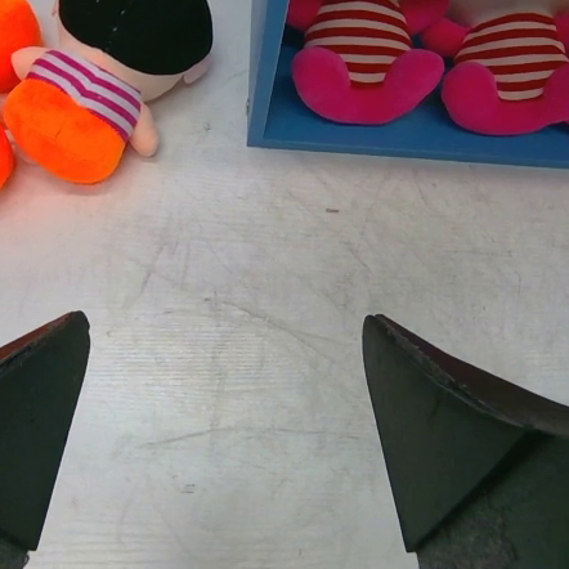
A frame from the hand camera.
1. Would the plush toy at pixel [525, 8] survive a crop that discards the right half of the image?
No
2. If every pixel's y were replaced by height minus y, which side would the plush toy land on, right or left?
Right
